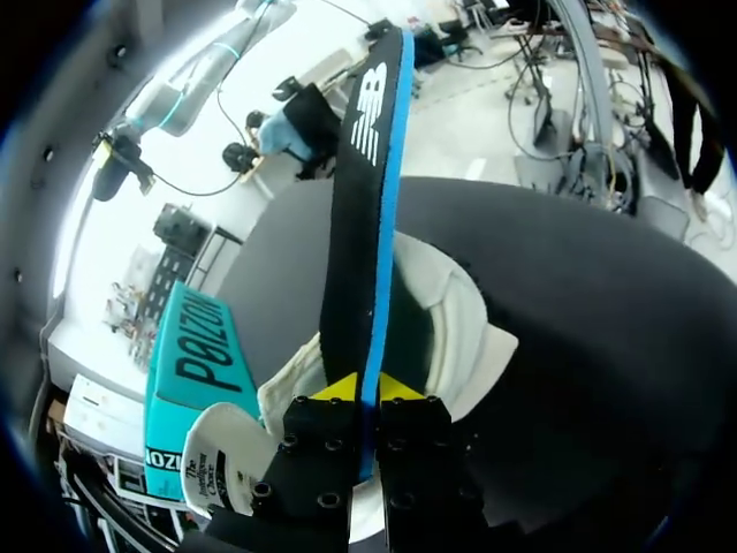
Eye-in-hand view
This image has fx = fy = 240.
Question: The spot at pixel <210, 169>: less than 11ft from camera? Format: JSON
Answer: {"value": true}

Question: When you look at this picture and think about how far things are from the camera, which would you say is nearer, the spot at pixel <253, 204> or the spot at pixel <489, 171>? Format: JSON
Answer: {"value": "spot at pixel <489, 171>"}

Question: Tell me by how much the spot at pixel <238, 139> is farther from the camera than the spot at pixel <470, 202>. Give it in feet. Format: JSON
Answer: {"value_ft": 6.5}

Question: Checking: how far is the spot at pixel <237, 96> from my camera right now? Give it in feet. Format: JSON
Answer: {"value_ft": 6.3}

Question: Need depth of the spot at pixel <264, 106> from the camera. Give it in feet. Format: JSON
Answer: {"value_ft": 7.2}

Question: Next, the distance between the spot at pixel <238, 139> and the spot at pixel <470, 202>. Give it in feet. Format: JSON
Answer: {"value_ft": 10.0}

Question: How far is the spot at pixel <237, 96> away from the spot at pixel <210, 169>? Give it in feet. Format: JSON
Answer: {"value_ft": 3.2}

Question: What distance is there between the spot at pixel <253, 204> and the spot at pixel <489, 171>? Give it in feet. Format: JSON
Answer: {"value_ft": 8.4}

